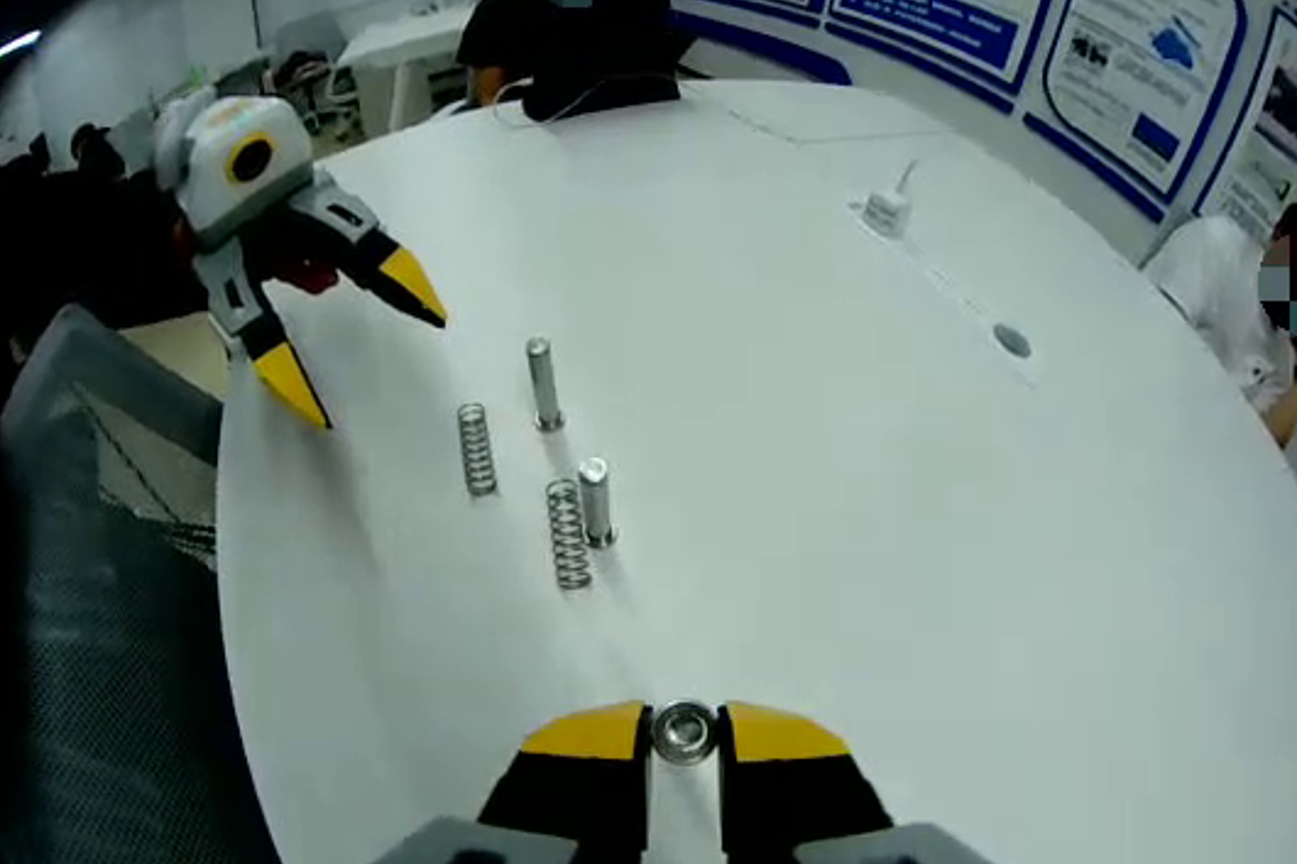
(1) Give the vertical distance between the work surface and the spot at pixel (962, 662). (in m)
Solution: 0.000 metres
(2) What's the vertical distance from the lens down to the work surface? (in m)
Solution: 0.223 metres
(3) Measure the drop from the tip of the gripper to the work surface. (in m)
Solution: 0.085 metres
